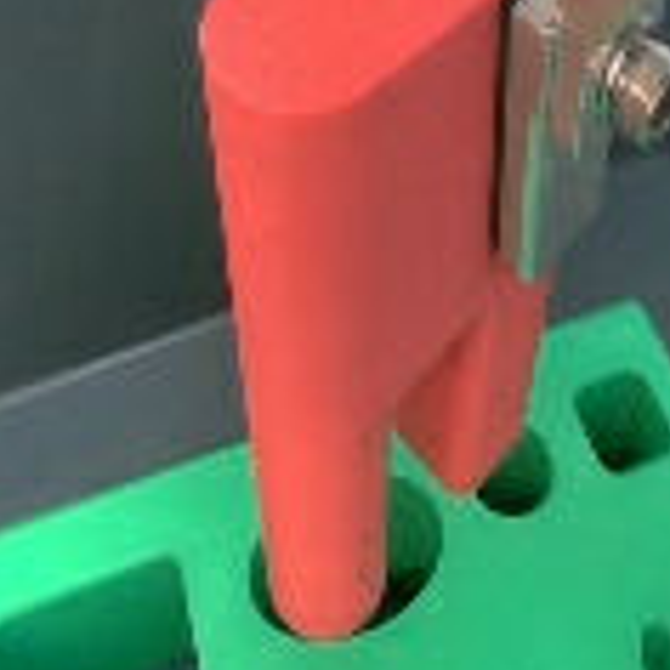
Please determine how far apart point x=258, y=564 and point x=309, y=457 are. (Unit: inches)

About 4.9 in.

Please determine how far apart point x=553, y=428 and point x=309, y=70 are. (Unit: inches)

About 7.3 in.

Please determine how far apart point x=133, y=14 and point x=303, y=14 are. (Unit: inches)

About 8.2 in.

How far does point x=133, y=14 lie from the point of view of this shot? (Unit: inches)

Point x=133, y=14 sits about 11.9 in away.

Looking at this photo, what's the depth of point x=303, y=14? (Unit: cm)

The depth is 11.0 cm.

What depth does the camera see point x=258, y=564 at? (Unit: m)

It's about 0.258 m away.

